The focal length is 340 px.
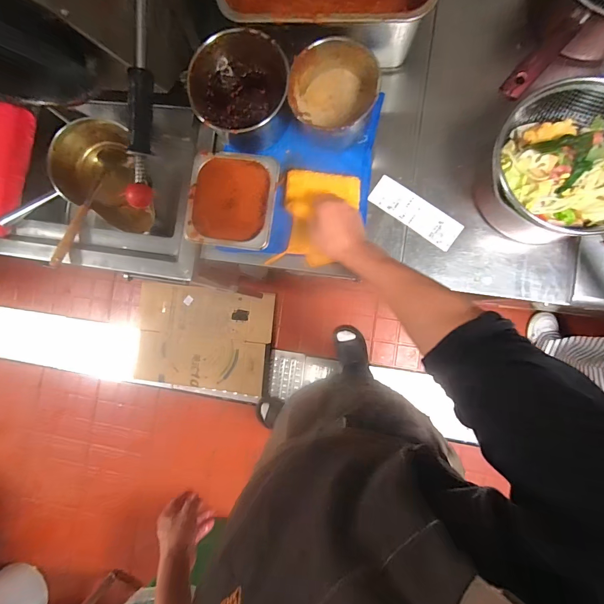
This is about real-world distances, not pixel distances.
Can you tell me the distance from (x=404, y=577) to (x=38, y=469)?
2.096 metres

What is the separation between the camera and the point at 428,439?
1.678 feet

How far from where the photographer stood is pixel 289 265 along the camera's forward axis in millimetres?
675

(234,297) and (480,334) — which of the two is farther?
(234,297)

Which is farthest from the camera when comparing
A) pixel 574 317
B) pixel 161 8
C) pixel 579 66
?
pixel 574 317

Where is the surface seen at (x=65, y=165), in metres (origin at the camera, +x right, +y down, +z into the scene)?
(-0.552, -0.318, 0.783)

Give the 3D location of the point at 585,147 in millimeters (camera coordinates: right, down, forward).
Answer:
(443, -242, 542)

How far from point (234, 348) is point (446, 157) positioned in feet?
3.720

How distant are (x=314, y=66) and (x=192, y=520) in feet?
2.736

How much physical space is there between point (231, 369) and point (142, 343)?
445 mm

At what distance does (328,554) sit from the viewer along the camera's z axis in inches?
9.36

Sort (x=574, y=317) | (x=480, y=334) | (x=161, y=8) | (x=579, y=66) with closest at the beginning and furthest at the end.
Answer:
(x=480, y=334) < (x=161, y=8) < (x=579, y=66) < (x=574, y=317)

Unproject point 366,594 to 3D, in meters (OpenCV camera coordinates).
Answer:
(0.037, 0.166, 0.201)

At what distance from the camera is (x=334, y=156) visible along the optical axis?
66.1cm

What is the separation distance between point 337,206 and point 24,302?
70.70 inches

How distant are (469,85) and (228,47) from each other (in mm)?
447

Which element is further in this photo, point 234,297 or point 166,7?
point 234,297

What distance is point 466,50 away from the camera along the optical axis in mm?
633

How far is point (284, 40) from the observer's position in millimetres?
592

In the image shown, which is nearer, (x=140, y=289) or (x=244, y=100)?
(x=244, y=100)

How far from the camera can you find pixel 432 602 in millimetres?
181

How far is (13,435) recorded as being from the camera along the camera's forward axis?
5.493ft

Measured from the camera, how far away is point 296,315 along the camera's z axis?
4.874ft
